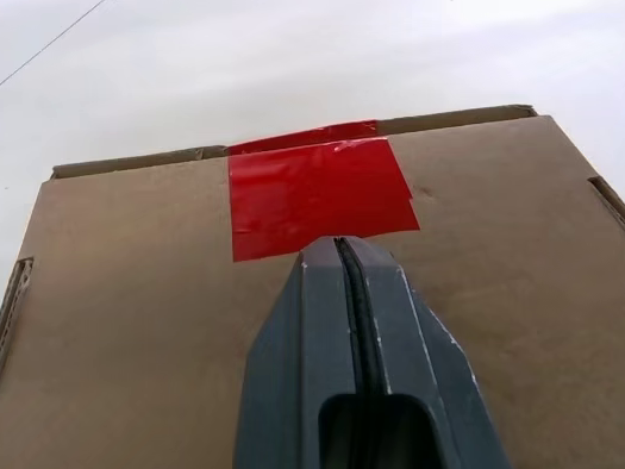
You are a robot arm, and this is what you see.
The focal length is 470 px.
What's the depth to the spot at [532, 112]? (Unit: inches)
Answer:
6.0 in.
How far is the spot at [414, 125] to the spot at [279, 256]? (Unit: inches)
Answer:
2.4 in.
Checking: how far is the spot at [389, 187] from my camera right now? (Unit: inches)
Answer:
4.5 in.
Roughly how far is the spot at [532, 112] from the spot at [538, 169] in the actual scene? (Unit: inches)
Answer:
1.6 in.
